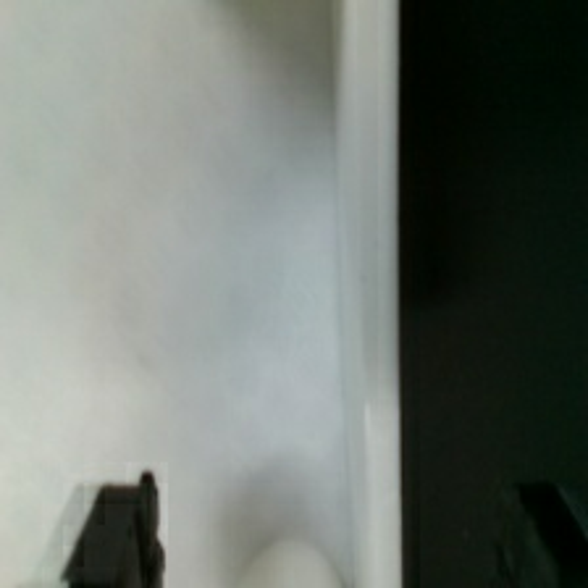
pixel 339,150 camera depth:
9.4 cm
direct distance pixel 219,400–pixel 347,182:
4.5 cm
pixel 219,400 camera depth:
10.6 cm
pixel 240,95 range from camera:
9.0 cm
depth of pixel 72,295:
9.8 cm
pixel 347,182 camera distance:
9.5 cm
